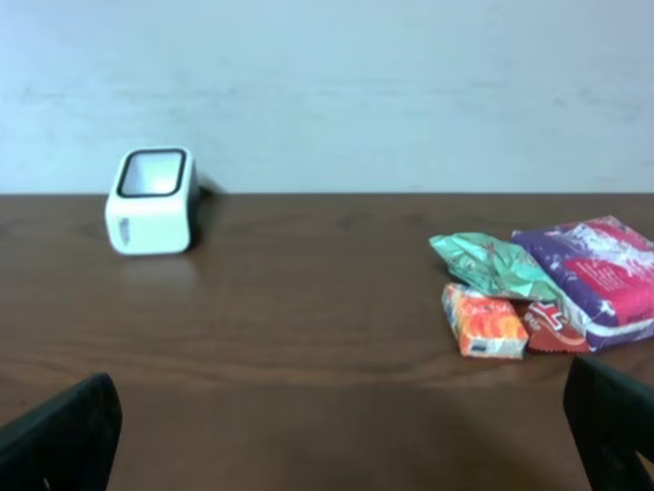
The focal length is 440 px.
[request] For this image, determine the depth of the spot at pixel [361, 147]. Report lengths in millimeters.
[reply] 601 mm
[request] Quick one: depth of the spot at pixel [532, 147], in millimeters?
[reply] 597 mm
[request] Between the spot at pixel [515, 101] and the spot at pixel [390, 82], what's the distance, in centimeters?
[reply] 16.5 cm
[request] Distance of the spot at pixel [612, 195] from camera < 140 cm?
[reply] yep
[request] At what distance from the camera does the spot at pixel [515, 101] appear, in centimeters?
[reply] 56.5 cm
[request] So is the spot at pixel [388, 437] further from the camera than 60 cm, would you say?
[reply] nope
